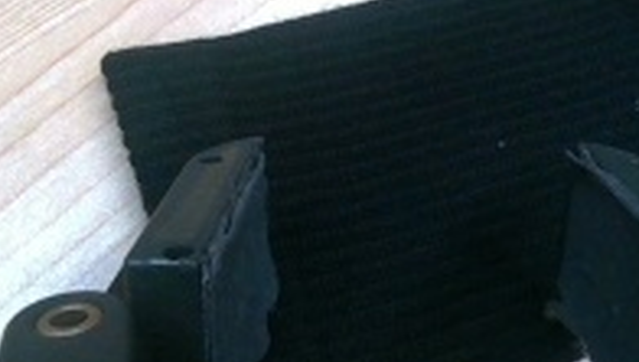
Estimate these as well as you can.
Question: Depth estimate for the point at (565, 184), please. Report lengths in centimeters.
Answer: 11.1cm

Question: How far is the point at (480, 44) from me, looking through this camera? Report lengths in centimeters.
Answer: 13.5cm

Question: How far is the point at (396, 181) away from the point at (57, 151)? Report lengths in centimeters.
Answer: 6.0cm

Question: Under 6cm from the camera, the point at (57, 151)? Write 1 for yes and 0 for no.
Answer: 0

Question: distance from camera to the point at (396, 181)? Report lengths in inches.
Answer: 4.8in

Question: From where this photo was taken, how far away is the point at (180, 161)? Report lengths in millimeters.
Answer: 110mm

